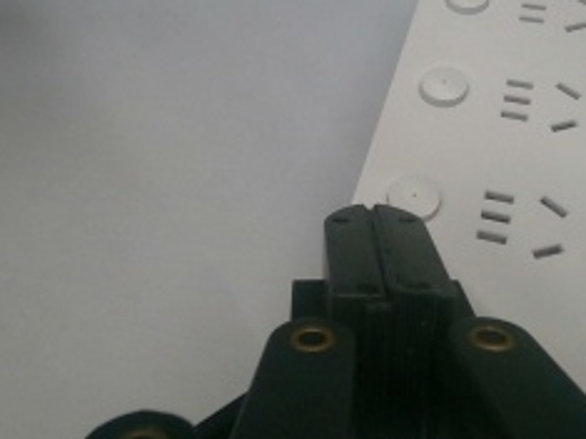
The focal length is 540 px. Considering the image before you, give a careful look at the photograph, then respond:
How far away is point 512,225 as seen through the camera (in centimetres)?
14.3

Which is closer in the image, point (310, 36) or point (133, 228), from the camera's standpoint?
point (133, 228)

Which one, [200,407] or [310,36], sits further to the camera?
[310,36]

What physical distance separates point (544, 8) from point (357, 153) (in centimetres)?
8.0

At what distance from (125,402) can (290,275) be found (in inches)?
2.48

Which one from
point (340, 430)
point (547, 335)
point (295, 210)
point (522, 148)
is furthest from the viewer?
point (295, 210)

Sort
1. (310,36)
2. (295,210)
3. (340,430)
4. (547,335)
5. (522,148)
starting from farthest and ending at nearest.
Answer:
(310,36), (295,210), (522,148), (547,335), (340,430)

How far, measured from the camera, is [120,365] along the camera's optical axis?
17.0 cm

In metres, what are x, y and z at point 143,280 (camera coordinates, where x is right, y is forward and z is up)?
(-0.050, 0.184, -0.021)

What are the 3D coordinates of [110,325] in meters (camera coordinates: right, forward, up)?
(-0.059, 0.177, -0.034)

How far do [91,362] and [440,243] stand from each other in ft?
0.370

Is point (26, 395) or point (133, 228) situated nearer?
point (26, 395)

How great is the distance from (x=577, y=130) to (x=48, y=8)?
0.241 m

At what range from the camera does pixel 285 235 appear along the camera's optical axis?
0.186m

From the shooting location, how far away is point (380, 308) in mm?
71

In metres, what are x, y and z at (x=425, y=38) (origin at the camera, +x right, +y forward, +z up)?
(0.045, 0.181, 0.061)

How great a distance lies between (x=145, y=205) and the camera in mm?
199

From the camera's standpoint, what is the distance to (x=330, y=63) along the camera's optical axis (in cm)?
22.4

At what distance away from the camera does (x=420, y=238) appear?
0.279ft

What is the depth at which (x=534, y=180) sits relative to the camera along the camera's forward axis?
14.8 centimetres

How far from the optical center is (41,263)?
0.192 metres

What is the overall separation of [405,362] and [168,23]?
0.219 meters

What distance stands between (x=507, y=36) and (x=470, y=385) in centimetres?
15.1
